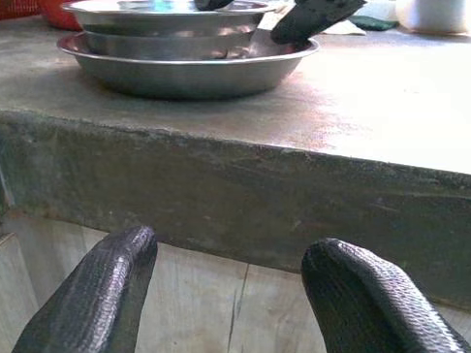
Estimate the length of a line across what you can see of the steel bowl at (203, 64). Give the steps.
Physical span ≈ 14.0 cm
Opposite edges: (82, 67), (298, 63)
Span in the image = √((298 − 82)² + (67 − 63)²) = 216 px
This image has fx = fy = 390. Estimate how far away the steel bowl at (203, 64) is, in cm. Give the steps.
Distance = focal length × physical span / span in the image = 390 × 14.0 / 216 = 25.3 cm
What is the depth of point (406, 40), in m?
0.508
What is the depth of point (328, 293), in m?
0.089
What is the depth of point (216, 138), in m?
0.201
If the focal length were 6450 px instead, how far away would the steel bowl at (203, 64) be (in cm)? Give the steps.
Distance = focal length × physical span / span in the image = 6450 × 14.0 / 216 = 418.1 cm
